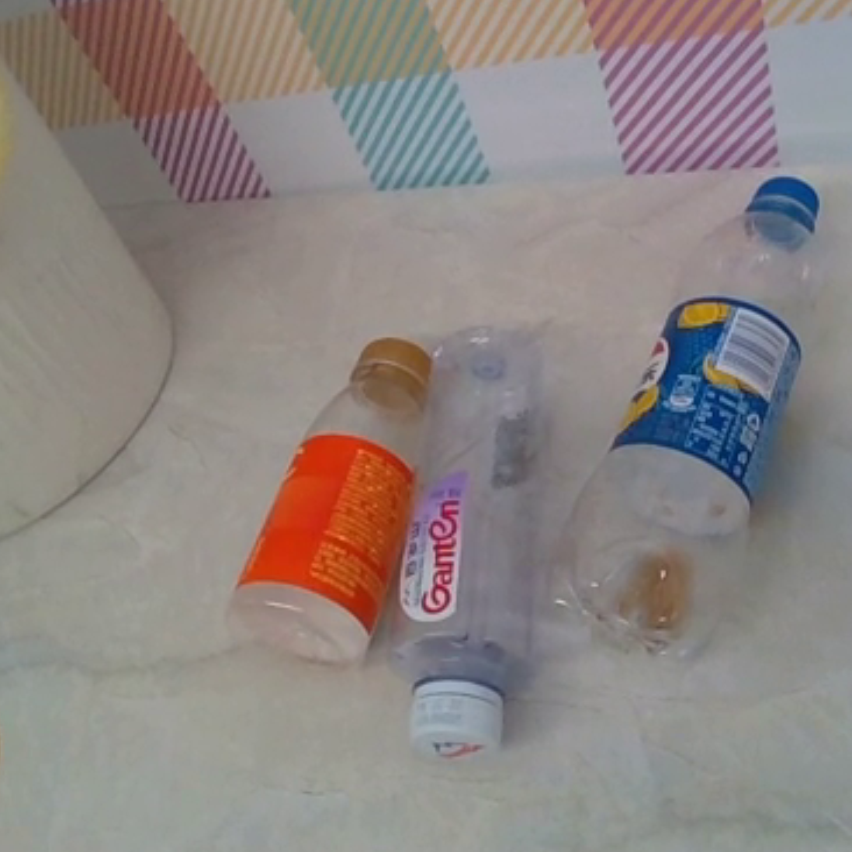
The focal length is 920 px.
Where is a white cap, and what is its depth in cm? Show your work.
Position in the image: (455, 711)
Opposite edges: (410, 719), (501, 719)
Apparent size = 501 - 410 = 91 px
Real size ≈ 3.1 cm
Distance = focal length · real size / apparent size = 920 · 3.1 / 91 = 31.3 cm
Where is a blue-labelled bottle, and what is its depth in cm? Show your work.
Position in the image: (657, 534)
Opposite edges: (638, 385), (773, 436)
Apparent size = √((773 - 638)² + (436 - 385)²) = 144 px
Real size ≈ 5.3 cm
Distance = focal length · real size / apparent size = 920 · 5.3 / 144 = 33.9 cm
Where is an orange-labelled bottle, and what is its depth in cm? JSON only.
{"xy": [315, 580], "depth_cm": 34.7}
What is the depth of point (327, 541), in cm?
35.8
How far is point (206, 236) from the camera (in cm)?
66.1
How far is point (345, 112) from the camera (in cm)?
58.6
